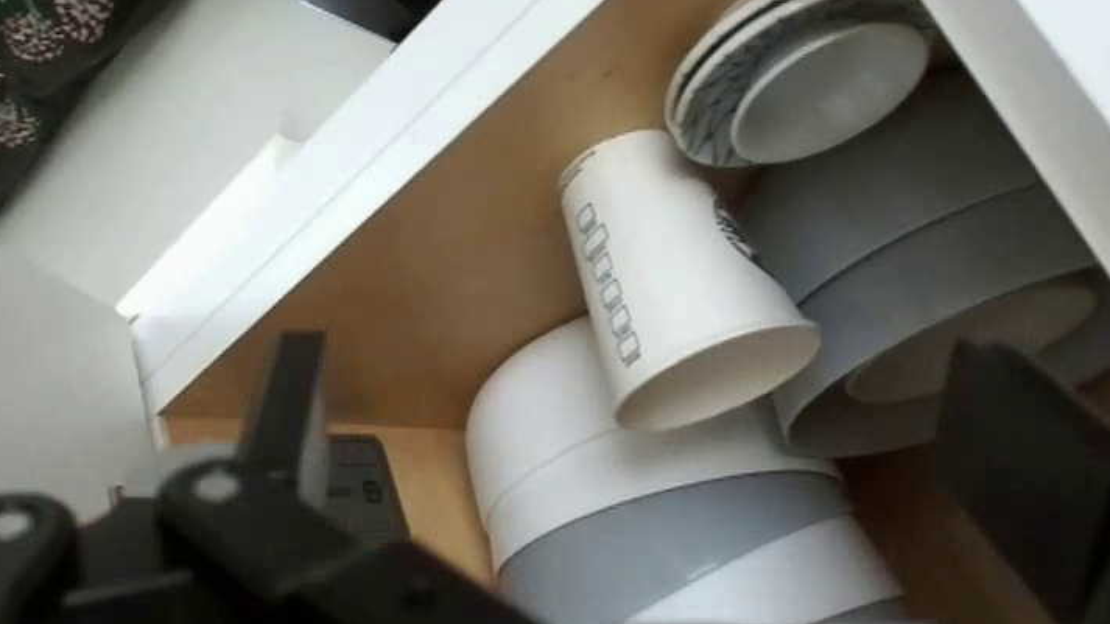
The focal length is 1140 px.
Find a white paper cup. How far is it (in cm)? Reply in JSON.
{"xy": [706, 336], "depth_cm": 37.4}
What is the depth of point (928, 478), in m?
0.57
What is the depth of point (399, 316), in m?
0.51
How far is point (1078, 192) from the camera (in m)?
0.24
